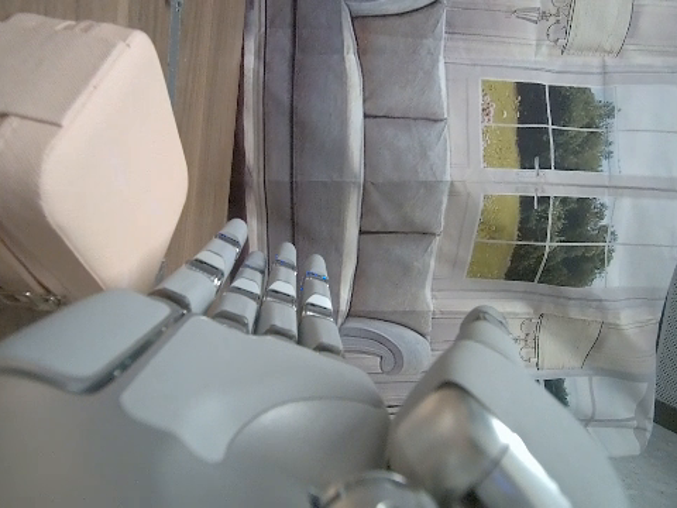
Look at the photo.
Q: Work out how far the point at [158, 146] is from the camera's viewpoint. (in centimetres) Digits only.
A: 14.2
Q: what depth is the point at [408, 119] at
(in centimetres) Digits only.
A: 55.0
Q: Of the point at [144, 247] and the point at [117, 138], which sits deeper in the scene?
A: point at [144, 247]
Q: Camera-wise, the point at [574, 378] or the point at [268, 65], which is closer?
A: point at [268, 65]
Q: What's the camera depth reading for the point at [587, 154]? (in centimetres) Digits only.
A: 58.0
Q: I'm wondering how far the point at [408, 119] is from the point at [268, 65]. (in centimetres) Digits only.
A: 25.0
